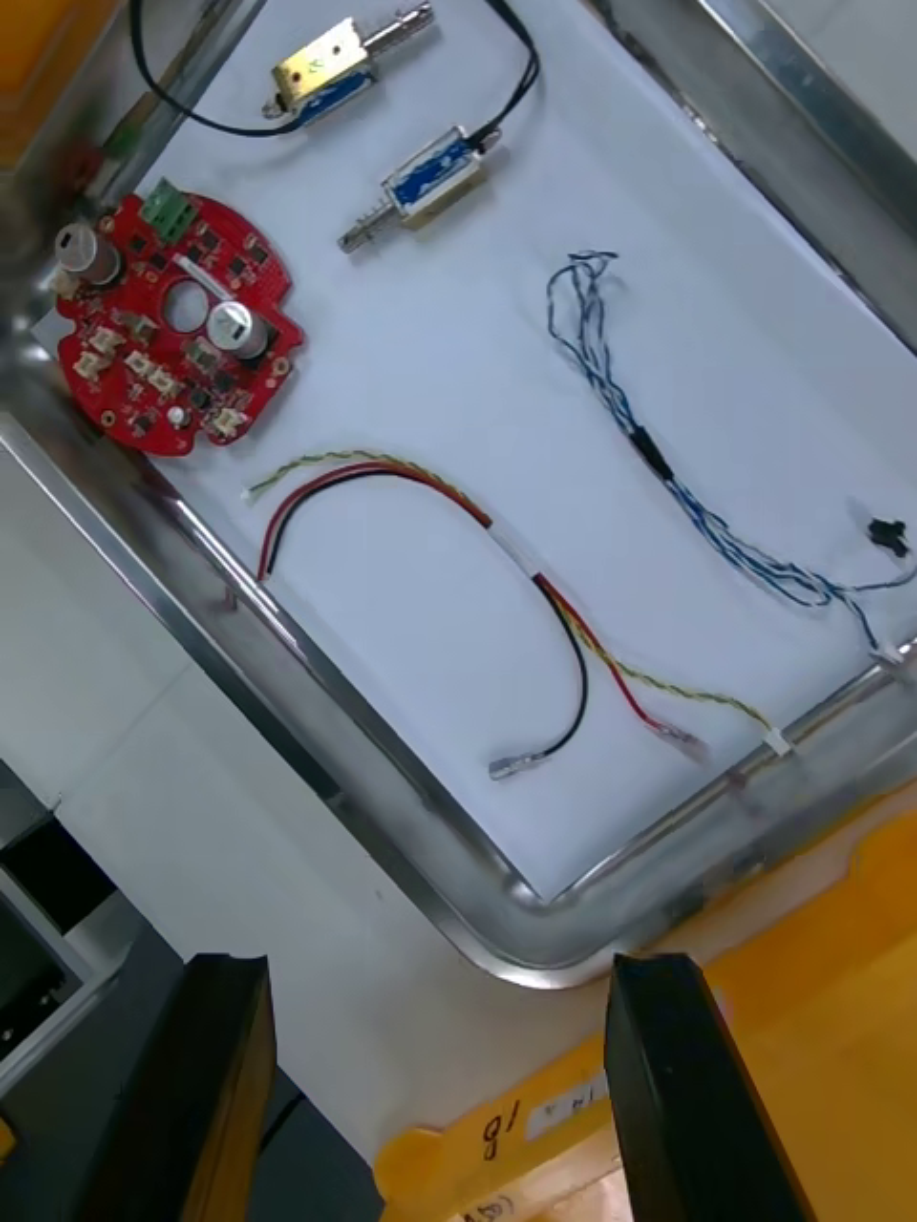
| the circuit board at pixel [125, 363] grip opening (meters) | 0.07 |
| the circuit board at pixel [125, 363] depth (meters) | 0.27 |
